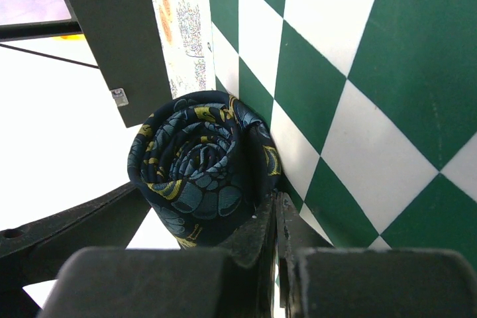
sideways alignment to the green-and-white chequered board at x=399, y=89: right 31 millimetres
TCP to the navy floral-print fabric necktie at x=224, y=158 along tool axis: 11 millimetres
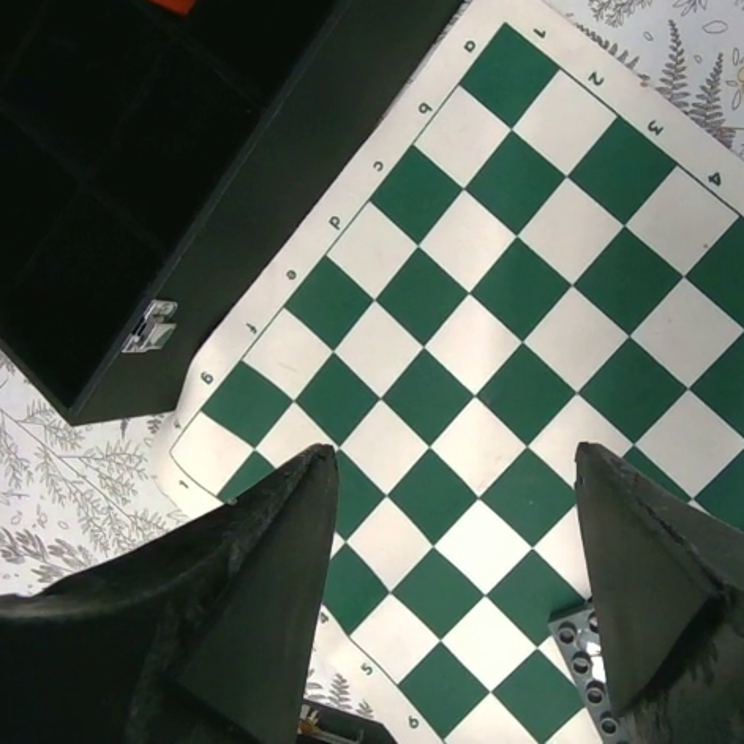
sideways alignment to the black box at x=95, y=144: left 187 millimetres
TCP to the black box at x=95, y=144 along tool axis: 233 millimetres
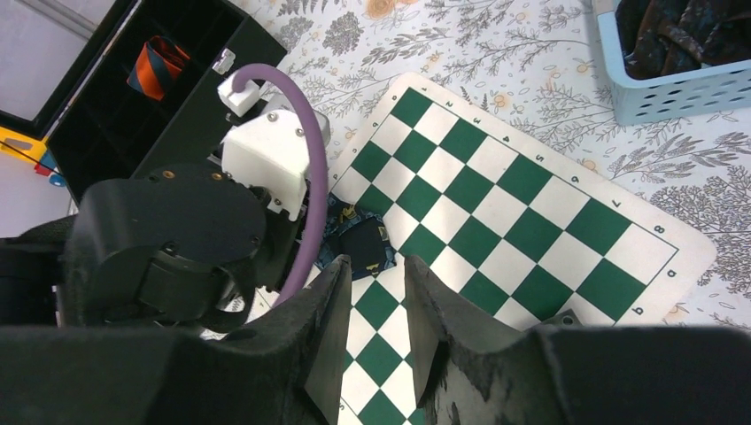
sideways alignment to the blue basket at x=705, y=90: right 231 millimetres
TCP to the blue basket at x=705, y=90 along tool axis: 159 millimetres
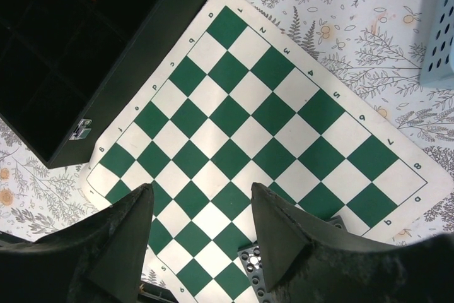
sideways alignment to the green-and-white chequered board at x=240, y=117: right 46 millimetres
TCP to the green-and-white chequered board at x=240, y=117 along tool axis: 165 millimetres
